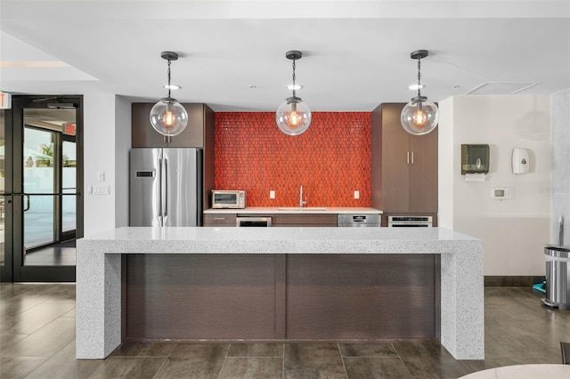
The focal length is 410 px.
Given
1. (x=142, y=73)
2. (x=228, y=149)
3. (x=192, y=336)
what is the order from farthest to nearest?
(x=228, y=149) → (x=142, y=73) → (x=192, y=336)

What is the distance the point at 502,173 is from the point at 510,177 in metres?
0.11

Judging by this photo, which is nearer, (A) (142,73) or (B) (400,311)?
(B) (400,311)

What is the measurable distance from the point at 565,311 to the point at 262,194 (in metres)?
4.01

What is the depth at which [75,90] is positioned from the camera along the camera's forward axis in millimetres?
4871

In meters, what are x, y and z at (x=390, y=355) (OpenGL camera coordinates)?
(0.78, -1.23, -3.01)

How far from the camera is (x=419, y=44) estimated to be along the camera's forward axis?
314 centimetres

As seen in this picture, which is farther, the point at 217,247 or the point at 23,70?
the point at 23,70

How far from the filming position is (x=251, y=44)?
318cm

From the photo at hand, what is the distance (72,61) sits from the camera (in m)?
3.71

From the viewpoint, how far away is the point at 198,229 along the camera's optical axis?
3.46 meters

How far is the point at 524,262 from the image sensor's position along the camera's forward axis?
5.12 metres

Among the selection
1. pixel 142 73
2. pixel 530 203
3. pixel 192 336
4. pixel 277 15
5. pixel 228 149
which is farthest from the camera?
pixel 228 149

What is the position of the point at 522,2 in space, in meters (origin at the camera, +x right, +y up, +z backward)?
(1.55, 1.23, -2.66)

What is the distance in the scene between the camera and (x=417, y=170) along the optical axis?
18.0ft

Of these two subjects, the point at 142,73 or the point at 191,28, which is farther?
the point at 142,73

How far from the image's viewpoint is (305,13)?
271 cm

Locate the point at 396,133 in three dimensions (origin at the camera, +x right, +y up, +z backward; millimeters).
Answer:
(1509, 752, -5488)

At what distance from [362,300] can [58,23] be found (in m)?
3.03

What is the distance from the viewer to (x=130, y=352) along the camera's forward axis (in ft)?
10.0

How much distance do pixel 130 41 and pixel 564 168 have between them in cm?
493

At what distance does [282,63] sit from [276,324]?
7.39 ft

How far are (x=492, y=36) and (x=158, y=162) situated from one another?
13.4 feet
